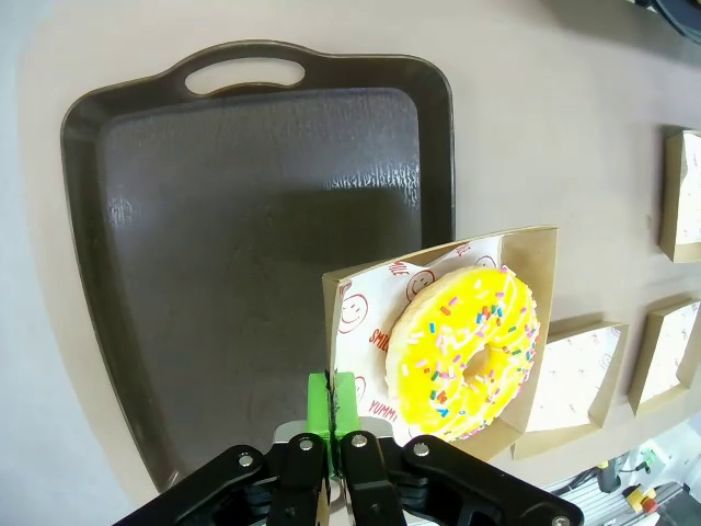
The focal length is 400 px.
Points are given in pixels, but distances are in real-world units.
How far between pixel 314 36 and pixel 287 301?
20.8 centimetres

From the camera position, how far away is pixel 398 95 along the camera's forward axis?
0.909 feet

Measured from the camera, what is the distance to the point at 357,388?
0.555 ft

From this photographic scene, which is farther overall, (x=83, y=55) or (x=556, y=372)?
(x=556, y=372)

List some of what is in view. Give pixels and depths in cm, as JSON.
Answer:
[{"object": "box", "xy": [544, 247], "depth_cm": 19.3}, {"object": "yellow donut", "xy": [466, 351], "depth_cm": 17.4}]

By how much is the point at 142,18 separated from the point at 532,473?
637mm

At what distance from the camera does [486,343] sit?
0.183m

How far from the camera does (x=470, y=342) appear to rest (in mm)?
174

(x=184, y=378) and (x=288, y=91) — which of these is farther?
(x=184, y=378)

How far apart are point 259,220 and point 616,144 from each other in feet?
1.126

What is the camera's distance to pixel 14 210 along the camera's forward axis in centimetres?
26.2

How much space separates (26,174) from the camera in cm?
25.5

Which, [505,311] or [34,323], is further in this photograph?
[34,323]

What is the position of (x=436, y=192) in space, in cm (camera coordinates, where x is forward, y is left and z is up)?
(29.2, -7.0, 5.9)

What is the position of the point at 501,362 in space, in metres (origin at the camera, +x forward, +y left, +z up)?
(0.189, -0.080, -0.047)

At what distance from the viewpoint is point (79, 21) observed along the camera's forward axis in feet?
0.742

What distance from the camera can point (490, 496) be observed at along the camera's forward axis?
7.7 cm

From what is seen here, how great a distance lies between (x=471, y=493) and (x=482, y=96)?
295 mm
